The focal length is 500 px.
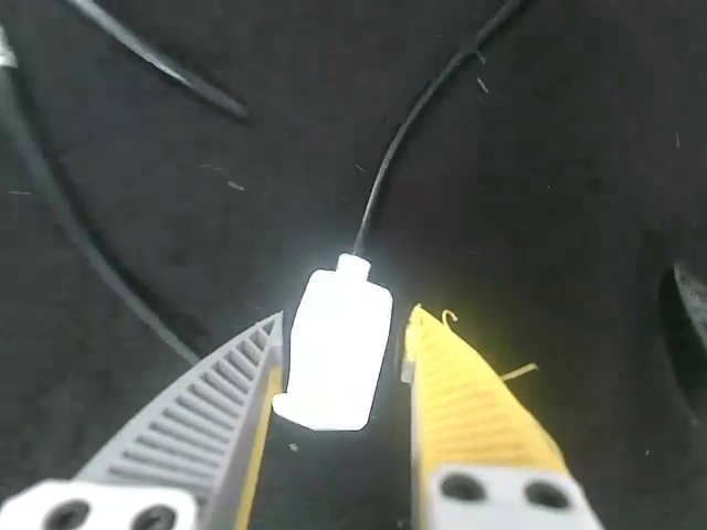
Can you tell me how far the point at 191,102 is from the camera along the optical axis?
16.7 cm

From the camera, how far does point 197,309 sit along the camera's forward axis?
0.174 metres

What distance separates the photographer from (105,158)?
0.164 m

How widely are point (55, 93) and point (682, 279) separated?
23.6 centimetres

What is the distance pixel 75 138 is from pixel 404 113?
11.0 cm

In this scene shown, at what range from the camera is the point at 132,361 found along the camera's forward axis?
172mm

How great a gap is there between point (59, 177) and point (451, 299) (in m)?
0.141

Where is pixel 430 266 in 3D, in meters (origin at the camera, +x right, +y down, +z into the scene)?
(0.033, 0.003, 0.185)

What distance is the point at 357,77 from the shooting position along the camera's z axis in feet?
0.573

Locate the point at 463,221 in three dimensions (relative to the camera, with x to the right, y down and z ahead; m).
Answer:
(0.045, -0.014, 0.185)

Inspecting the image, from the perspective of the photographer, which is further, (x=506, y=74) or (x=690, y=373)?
(x=690, y=373)

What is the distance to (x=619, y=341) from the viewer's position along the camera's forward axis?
199 mm

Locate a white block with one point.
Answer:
[334,353]

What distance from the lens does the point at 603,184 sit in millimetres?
191

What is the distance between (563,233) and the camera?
0.627ft

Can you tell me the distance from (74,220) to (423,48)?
132mm

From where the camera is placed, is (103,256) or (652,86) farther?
(652,86)

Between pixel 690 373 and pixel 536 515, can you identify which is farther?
pixel 690 373
